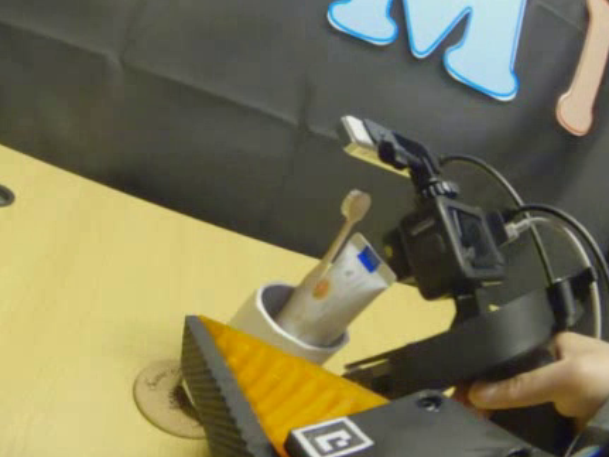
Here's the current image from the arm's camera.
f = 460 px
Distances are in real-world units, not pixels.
1. Based on this photo, what's the distance between the spot at (214, 60) and the spot at (194, 96)? Reply in plain English.
Around 8.6 cm, point to point.
2. What's the depth to the spot at (346, 262)? Reply in plain English.
About 33.4 cm.
3. What's the distance to the spot at (266, 89) from the camera position? Reply in plain English.
The spot at (266, 89) sits about 80.2 cm away.
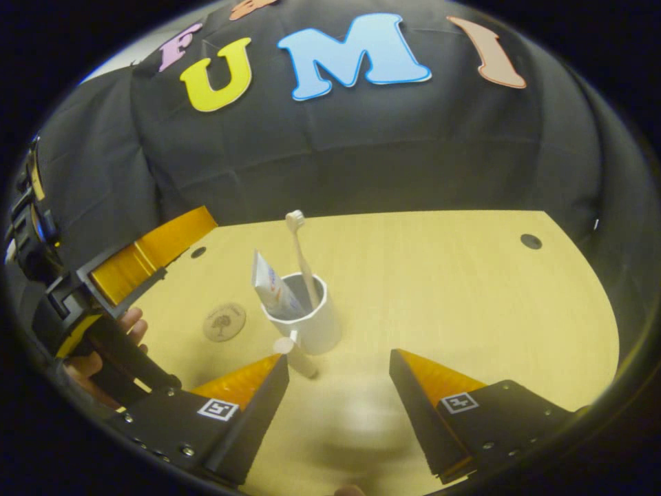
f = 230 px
4. Based on this photo, what's the distance between the spot at (217, 288) and the spot at (241, 284)? Reply in plain English.
Around 6.3 cm, point to point.
5. What's the depth to the spot at (217, 288)? Reply in plain English.
About 43.3 cm.
6. What's the distance to the spot at (241, 284) from the camera position? Reply in plain English.
The spot at (241, 284) sits about 43.1 cm away.
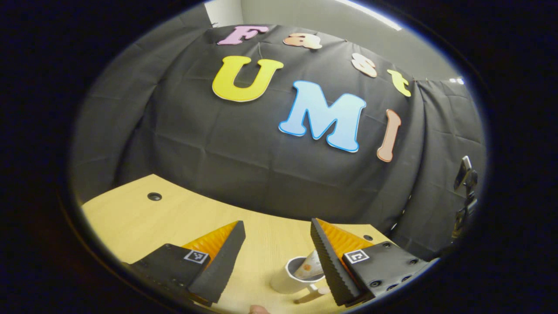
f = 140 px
7. Based on this photo, what's the distance between the spot at (352, 113) and the spot at (219, 110)? Reply in plain English.
Around 72.6 cm, point to point.
8. What's the depth to the spot at (286, 127)? Reply in plain English.
About 68.1 cm.
9. What's the distance to the spot at (352, 113) from the camera position? Reply in plain English.
The spot at (352, 113) sits about 65.9 cm away.
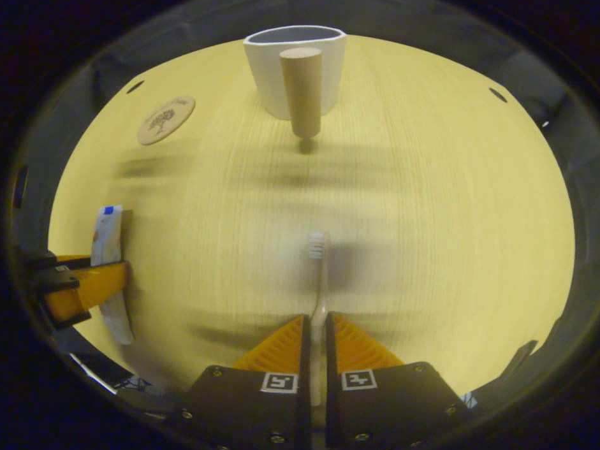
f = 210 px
10. Based on this photo, what's the distance between the spot at (294, 123) and the spot at (374, 132)? Reply in plain English.
Around 8.3 cm, point to point.
11. What's the depth to the spot at (294, 123)? Reply in plain English.
About 13.3 cm.
12. What's the distance to the spot at (258, 208) from the camera position? Reply in plain English.
The spot at (258, 208) sits about 16.2 cm away.
